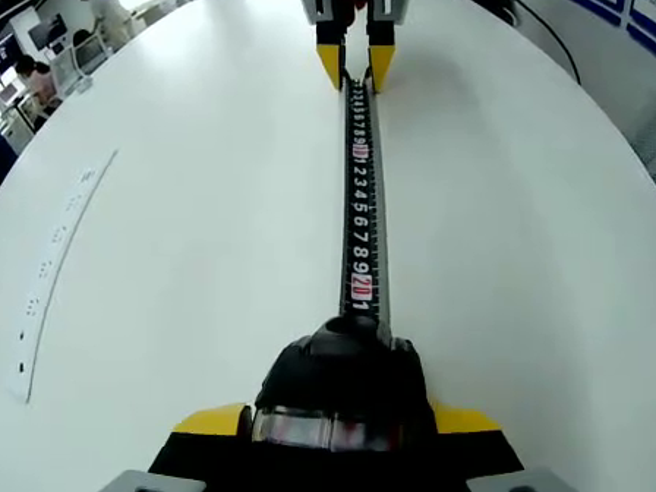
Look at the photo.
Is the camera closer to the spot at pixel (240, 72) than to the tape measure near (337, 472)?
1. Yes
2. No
2. No
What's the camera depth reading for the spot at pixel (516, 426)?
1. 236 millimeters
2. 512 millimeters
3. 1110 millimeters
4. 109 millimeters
4. 109 millimeters
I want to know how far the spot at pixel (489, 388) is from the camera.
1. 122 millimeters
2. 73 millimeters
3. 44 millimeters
1. 122 millimeters
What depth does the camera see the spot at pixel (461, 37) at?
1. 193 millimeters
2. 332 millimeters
2. 332 millimeters
